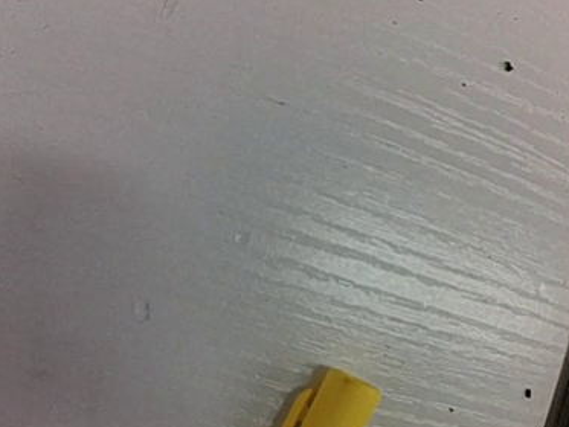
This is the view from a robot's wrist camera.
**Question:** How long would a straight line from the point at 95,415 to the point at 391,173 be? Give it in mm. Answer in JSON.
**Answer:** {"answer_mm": 77}

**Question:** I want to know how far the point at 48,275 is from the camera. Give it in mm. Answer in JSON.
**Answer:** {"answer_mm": 94}

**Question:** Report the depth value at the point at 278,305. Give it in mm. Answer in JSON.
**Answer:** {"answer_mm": 99}

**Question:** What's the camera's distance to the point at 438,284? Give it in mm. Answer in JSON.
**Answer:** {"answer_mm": 103}

